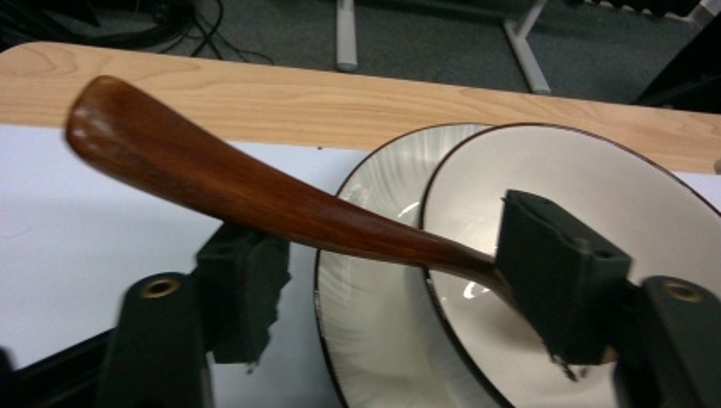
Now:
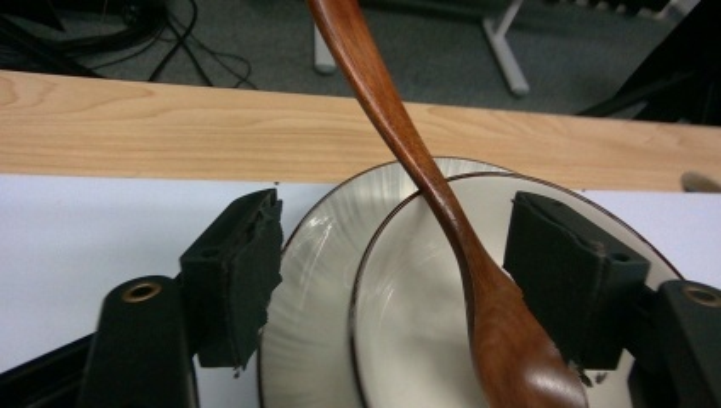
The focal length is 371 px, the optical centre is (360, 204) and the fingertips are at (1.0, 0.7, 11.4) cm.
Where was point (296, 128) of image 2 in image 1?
[334, 102]
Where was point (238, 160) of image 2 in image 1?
[280, 130]
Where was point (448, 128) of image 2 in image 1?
[479, 108]
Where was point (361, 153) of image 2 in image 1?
[395, 127]
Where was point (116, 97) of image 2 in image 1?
[166, 70]
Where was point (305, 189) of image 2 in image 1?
[345, 154]
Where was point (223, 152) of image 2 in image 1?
[266, 121]
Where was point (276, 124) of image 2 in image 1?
[314, 99]
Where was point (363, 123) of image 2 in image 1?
[397, 101]
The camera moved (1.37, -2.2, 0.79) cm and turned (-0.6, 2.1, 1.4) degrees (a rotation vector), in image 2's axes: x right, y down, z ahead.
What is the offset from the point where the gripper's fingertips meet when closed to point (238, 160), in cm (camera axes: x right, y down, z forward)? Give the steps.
Same point in image 1: (280, 130)
Lens distortion: small
With the camera's turn undone = (280, 130) rotated by (0.6, -2.1, -1.4) degrees = (264, 127)
Disparity in y = 127 - 160 = -33 px
Pixels from centre = 127 - 204 = -77 px
Depth = (focal length * move down - pixels from centre * move ahead) / disparity = (371 * (-2.2) - (-77) * 0.79) / (-33) = (-816.2 - (-60.83)) / (-33) = -755.37 / (-33) = 22.9 cm
Right of the camera = (x - centre x) * depth / focal length = (238 - 360) * 22.9 / 371 = -7.5 cm
Down from the camera = (y - centre y) * depth / focal length = (160 - 204) * 22.9 / 371 = -2.7 cm
From the fingertips = (right, down, depth) - fingertips = (-7.5, -2.7, 22.9) - (1.0, 0.7, 11.4) = (-8.5, -3.4, 11.5) cm
Between the fingers? no
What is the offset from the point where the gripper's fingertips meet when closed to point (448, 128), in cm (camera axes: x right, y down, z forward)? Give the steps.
Same point in image 1: (479, 108)
Lens distortion: small
With the camera's turn undone = (479, 108) rotated by (0.6, -2.1, -1.4) degrees = (462, 102)
Disparity in y = 102 - 128 = -26 px
Pixels from centre = 102 - 204 = -102 px
Depth = (focal length * move down - pixels from centre * move ahead) / disparity = (371 * (-2.2) - (-102) * 0.79) / (-26) = (-816.2 - (-80.58)) / (-26) = -735.62 / (-26) = 28.3 cm
Right of the camera = (x - centre x) * depth / focal length = (448 - 360) * 28.3 / 371 = 6.7 cm
Down from the camera = (y - centre y) * depth / focal length = (128 - 204) * 28.3 / 371 = -5.8 cm
From the fingertips = (right, down, depth) - fingertips = (6.7, -5.8, 28.3) - (1.0, 0.7, 11.4) = (5.7, -6.5, 16.9) cm
Between the fingers? no
